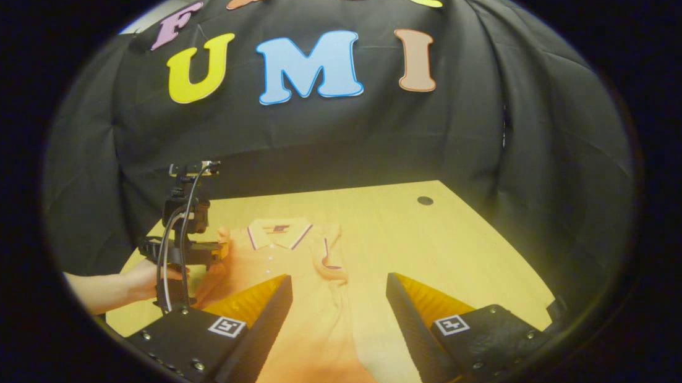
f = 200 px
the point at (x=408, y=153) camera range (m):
0.695
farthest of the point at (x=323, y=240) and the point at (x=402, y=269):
point at (x=323, y=240)
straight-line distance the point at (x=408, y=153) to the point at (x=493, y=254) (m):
0.493
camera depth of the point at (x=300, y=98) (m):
0.581
